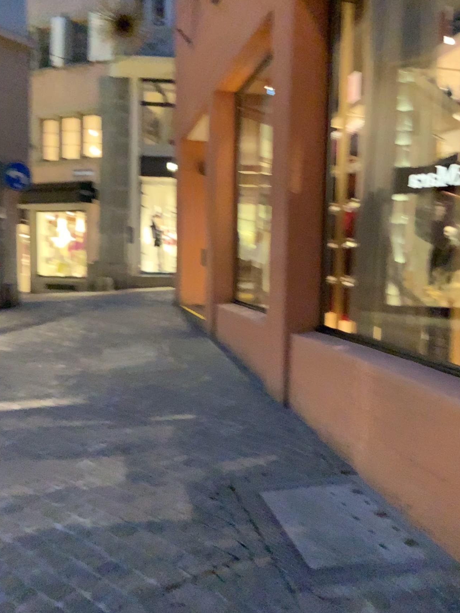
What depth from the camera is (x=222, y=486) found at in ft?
10.0

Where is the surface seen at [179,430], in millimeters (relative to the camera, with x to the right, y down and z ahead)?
(-345, 847, 3925)

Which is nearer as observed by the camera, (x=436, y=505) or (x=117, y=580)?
(x=117, y=580)

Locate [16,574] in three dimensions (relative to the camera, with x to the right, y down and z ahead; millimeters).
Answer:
(-859, 1079, 2321)

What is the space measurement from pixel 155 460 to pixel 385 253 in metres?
1.98

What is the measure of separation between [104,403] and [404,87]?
3148mm

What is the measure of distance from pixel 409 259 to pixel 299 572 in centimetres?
216

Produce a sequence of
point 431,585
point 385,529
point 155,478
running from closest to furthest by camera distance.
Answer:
point 431,585, point 385,529, point 155,478

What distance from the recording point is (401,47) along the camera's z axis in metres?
3.57

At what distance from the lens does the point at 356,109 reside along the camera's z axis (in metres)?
4.32

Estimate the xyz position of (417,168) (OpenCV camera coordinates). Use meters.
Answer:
(1.16, -0.85, 3.51)

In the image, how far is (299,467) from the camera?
3.28 m

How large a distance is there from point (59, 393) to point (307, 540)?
3.05 meters

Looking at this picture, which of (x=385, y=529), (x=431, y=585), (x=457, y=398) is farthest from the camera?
(x=385, y=529)

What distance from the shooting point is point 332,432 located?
11.9 ft

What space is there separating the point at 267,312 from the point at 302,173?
1.15 meters

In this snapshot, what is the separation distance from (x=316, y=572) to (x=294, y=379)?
2.06 metres

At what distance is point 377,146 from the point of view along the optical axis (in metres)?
3.91

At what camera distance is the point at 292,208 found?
4398mm

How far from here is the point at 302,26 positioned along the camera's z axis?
167 inches

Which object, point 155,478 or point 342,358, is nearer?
point 155,478

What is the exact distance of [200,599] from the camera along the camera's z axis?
6.90ft

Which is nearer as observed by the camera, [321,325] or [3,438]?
[3,438]
